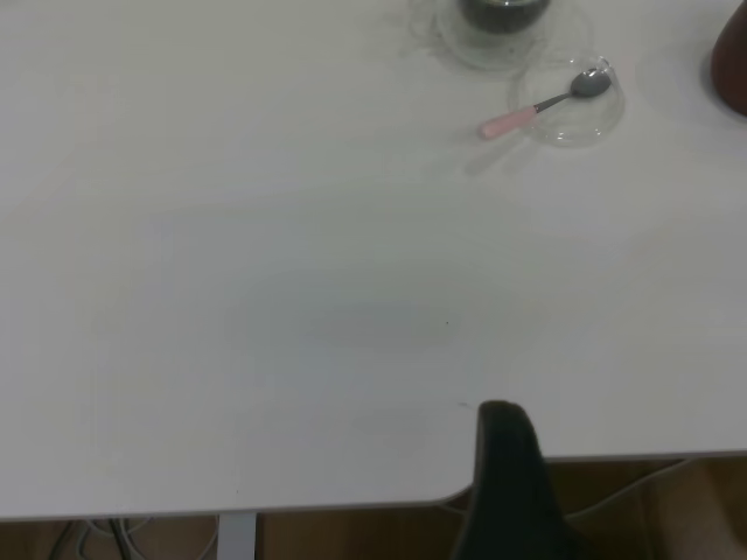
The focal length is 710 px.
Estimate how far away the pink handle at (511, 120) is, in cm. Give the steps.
Actual span ≈ 4.7 cm
Edges: (480, 134), (534, 111)
Span in pixels = √((534 - 480)² + (134 - 111)²) = 59 px
Depth = focal length × actual span / span in pixels = 710 × 4.7 / 59 = 56.6 cm
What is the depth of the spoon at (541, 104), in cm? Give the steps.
Actual span ≈ 11.4 cm
Edges: (480, 131), (608, 76)
Span in pixels = √((608 - 480)² + (131 - 76)²) = 139 px
Depth = focal length × actual span / span in pixels = 710 × 11.4 / 139 = 58.2 cm
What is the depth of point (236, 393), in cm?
47.7
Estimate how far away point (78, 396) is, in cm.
47.7
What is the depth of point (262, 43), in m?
0.604
